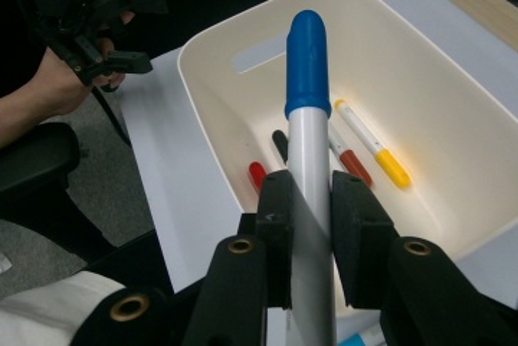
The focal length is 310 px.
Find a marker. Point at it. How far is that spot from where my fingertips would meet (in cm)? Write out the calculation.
Where the fingertips would meet: pixel (303, 191), depth ~ 11.2 cm
Marker: pixel (386, 160), depth ~ 33.6 cm
Forward = object depth - fingertip depth = 33.6 - 11.2 = 22.4 cm
Right of the fingertips ~ 10.6 cm
Down from the fingertips ~ -2.0 cm
Straight-line distance = sqrt(forward**2 + right**2 + down**2) = sqrt(22.4**2 + 10.6**2 + (-2.0)**2) = 24.9 cm
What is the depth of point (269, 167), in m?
0.371
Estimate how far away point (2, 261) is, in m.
1.143
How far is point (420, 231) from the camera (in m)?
0.311
